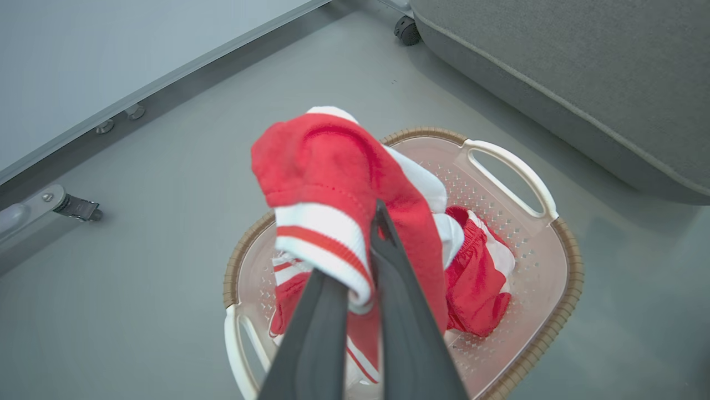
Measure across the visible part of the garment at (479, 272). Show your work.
Actual size ≈ 12.7 cm
Endpoints: (479, 335), (480, 219)
Size in the image = √((480 − 479)² + (335 − 219)²) = 116 px
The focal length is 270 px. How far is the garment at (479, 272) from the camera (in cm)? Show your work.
Depth = focal length × actual size / size in the image = 270 × 12.7 / 116 = 29.6 cm
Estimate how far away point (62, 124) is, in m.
0.45
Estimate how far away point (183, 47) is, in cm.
49.4
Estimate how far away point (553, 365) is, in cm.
32.2
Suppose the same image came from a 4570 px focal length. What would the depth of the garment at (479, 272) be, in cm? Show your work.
Depth = focal length × actual size / size in the image = 4570 × 12.7 / 116 = 500.3 cm
